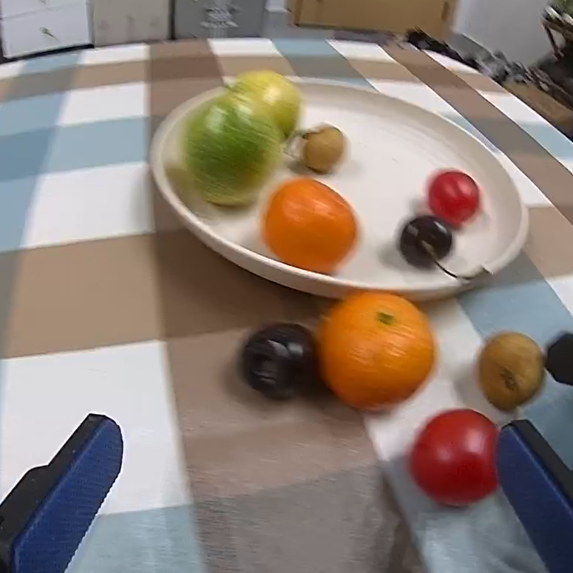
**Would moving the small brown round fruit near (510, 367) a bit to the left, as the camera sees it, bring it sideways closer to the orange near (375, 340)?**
yes

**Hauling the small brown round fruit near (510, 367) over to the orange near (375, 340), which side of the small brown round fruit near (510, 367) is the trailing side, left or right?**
right

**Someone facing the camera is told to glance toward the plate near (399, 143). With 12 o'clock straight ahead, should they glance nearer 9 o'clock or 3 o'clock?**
9 o'clock

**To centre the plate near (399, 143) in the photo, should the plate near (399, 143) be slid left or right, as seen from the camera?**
left

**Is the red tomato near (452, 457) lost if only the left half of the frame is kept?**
yes

